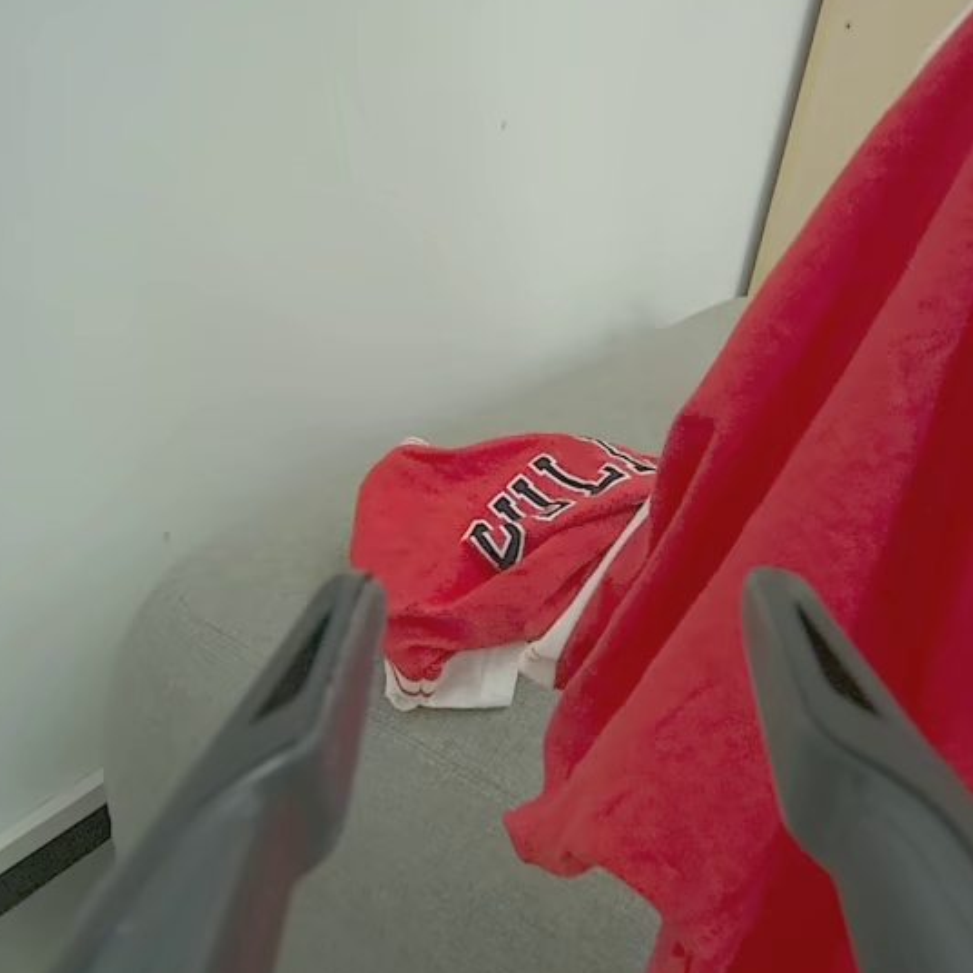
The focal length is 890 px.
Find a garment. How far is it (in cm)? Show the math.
Pixel: (494, 521)
Opposite edges: (500, 440), (506, 703)
Apparent span = √((506 - 500)² + (703 - 440)²) = 263 px
Actual span ≈ 14.9 cm
Distance from the camera = focal length · actual span / apparent span = 890 · 14.9 / 263 = 50.4 cm
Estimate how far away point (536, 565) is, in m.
0.429
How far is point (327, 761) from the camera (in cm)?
8.5
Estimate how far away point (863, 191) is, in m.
0.197
